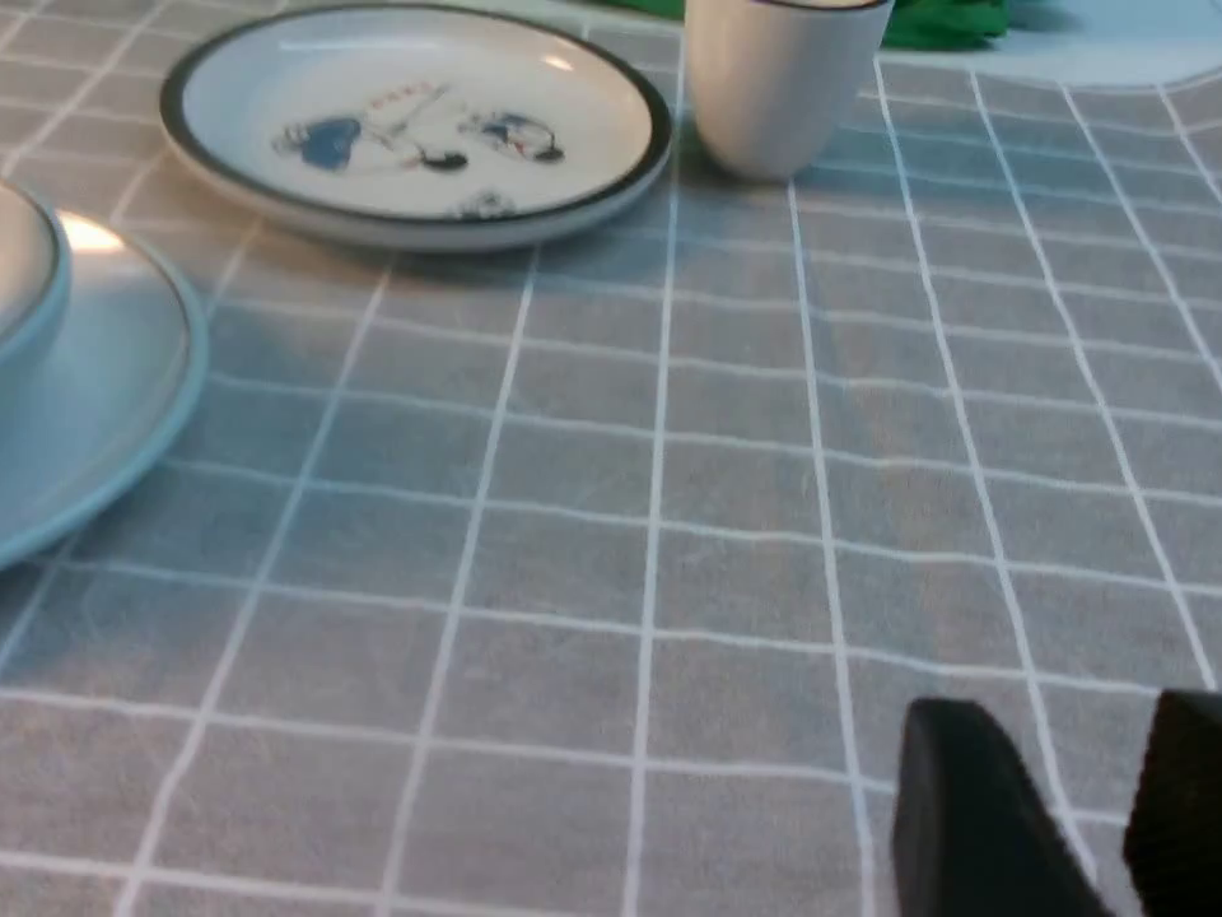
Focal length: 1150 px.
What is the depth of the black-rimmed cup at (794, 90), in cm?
44.3
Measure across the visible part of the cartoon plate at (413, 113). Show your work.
Real size ≈ 18.6 cm
Edge pixels: (166, 127), (672, 127)
Size in pixels = 672 - 166 = 506 px
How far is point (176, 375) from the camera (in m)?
0.317
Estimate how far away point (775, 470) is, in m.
0.343
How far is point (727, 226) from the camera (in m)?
0.445
